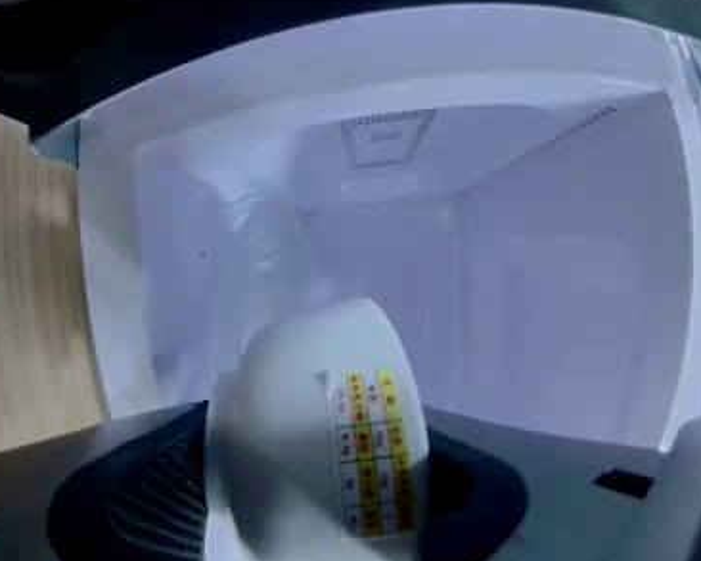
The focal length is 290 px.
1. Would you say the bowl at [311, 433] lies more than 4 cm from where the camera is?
Yep.
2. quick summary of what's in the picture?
A gripper holds a white, rounded bowl-like item with a yellow and white label in front of an open white compartment with small perforations in its wall.
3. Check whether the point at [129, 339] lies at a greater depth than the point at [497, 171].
Nope.
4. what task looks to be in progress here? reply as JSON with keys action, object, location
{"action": "moving a held item at the opening", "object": "white rounded bowl-like item with a label", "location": "white box-shaped compartment"}
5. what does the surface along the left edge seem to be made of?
Wood or wood-look laminate
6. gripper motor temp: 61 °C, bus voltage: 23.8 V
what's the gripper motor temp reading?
The gripper motor temp is 61 °C.
